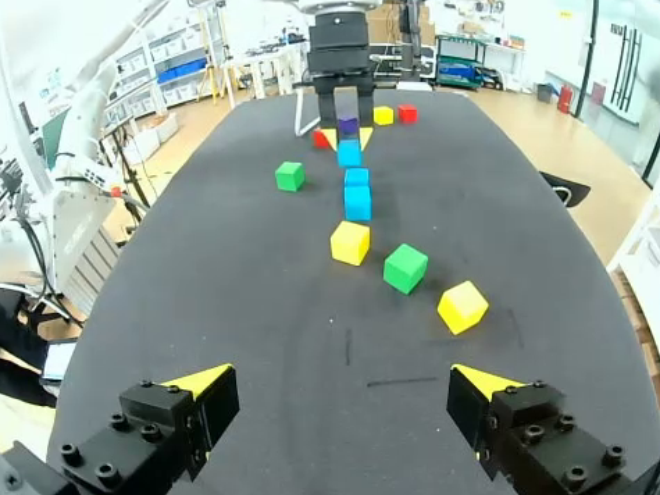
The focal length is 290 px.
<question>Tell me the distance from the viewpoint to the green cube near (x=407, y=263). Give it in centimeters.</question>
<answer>around 26.7 centimeters</answer>
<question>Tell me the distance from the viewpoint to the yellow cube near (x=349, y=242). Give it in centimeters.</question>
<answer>around 28.8 centimeters</answer>
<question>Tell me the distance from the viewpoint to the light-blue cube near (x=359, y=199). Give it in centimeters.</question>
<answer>around 33.4 centimeters</answer>
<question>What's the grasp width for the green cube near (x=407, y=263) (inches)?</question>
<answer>around 1.4 inches</answer>
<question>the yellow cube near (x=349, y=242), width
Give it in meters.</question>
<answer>around 0.038 meters</answer>
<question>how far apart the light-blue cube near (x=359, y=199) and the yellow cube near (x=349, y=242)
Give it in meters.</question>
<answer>around 0.072 meters</answer>
